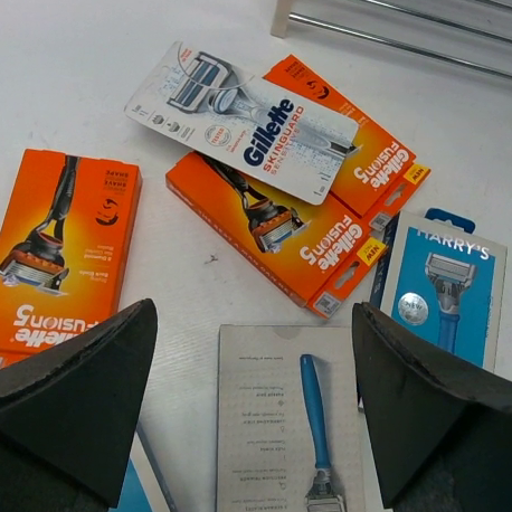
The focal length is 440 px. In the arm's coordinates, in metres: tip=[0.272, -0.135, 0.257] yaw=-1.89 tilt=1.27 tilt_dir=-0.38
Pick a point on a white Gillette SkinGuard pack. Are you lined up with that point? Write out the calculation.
White Gillette SkinGuard pack: pixel (286, 141)
Going straight down, the gripper lands at: (219, 377)
Offset right in the picture ≈ 0.049 m
Offset up in the picture ≈ 0.211 m
Picture right, in the arm's axes = (cos(yaw), sin(yaw)) = (cos(-1.89), sin(-1.89)) = (-0.314, -0.949)
Picture up, in the arm's axes = (-sin(yaw), cos(yaw)) = (0.949, -0.314)
Move = offset right * picture right + offset up * picture up = 0.049 * (-0.314, -0.949) + 0.211 * (0.949, -0.314) = (0.185, -0.113) m
New position = tip + move = (0.272, -0.135) + (0.185, -0.113) = (0.457, -0.248) m
Length of the move = sqrt(0.185^2 + (-0.113)^2) = 0.217 m
Lined up (within 0.02 m)? 0.217 >= 0.02, so no
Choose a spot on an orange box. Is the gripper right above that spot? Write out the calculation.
Orange box: pixel (55, 275)
Going straight down, the gripper lands at: (219, 377)
Offset right in the picture ≈ -0.137 m
Offset up in the picture ≈ 0.078 m
Picture right, in the arm's axes = (cos(yaw), sin(yaw)) = (cos(-1.89), sin(-1.89)) = (-0.314, -0.949)
Picture up, in the arm's axes = (-sin(yaw), cos(yaw)) = (0.949, -0.314)
Move = offset right * picture right + offset up * picture up = -0.137 * (-0.314, -0.949) + 0.078 * (0.949, -0.314) = (0.117, 0.106) m
New position = tip + move = (0.272, -0.135) + (0.117, 0.106) = (0.389, -0.029) m
Length of the move = sqrt(0.117^2 + 0.106^2) = 0.158 m
Lined up (within 0.02 m)? 0.158 >= 0.02, so no
